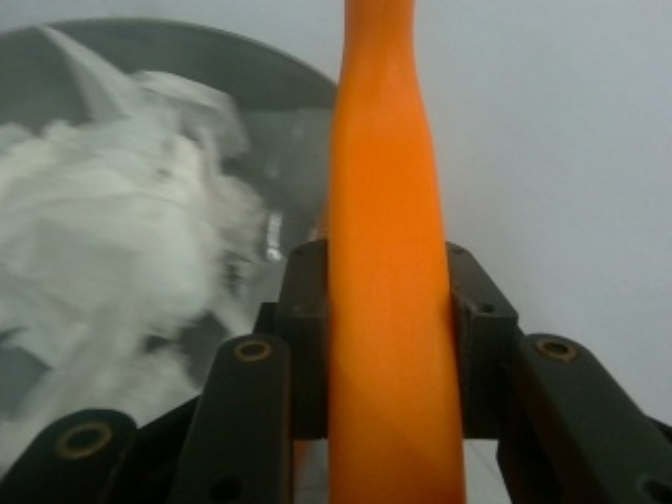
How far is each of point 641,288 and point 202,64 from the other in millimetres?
188

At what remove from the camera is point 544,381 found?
0.06 meters

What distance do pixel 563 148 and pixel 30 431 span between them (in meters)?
0.21

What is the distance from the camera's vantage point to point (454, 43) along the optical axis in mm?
212

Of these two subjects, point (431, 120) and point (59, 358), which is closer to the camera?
point (59, 358)

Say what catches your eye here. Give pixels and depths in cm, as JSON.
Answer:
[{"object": "orange handle", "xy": [385, 158], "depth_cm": 9.5}]

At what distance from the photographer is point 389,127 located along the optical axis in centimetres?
9.8

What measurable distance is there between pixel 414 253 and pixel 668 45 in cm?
22.1

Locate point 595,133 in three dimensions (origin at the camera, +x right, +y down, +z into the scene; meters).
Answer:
(0.111, -0.051, 0.195)

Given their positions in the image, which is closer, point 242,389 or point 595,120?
point 242,389

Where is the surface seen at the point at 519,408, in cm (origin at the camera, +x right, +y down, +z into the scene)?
(2.9, 2.4, 7.1)

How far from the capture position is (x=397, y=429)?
73 millimetres

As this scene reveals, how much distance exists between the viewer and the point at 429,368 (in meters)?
0.08

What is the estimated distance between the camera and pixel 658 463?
0.05m

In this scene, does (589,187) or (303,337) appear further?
(589,187)

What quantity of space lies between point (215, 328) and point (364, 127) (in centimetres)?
7.5

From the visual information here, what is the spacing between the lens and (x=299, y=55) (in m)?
0.20

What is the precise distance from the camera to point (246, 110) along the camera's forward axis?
0.616 ft
